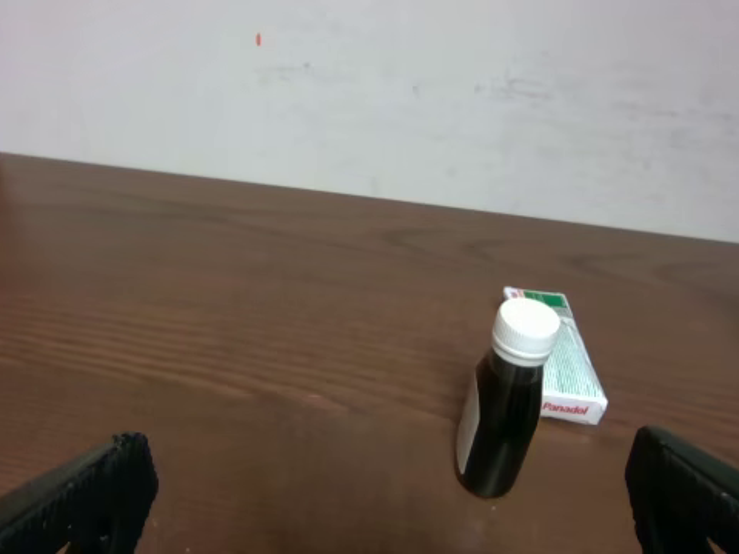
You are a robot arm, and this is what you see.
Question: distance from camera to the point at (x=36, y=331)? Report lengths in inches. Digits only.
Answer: 14.5

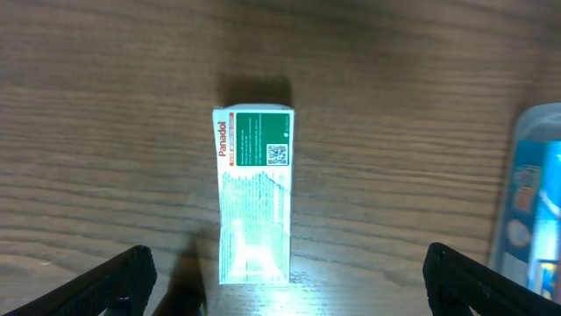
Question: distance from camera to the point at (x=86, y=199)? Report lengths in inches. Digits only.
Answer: 8.4

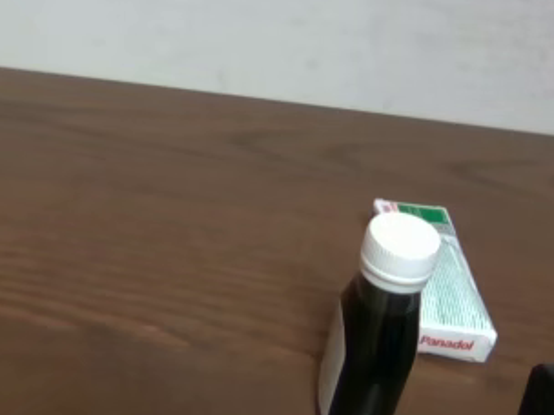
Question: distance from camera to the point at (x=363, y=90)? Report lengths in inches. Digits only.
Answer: 23.9

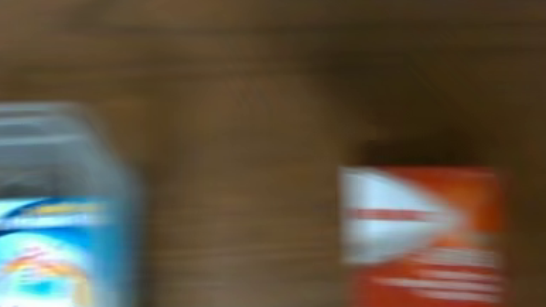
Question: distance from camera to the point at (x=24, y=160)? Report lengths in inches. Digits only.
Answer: 11.2

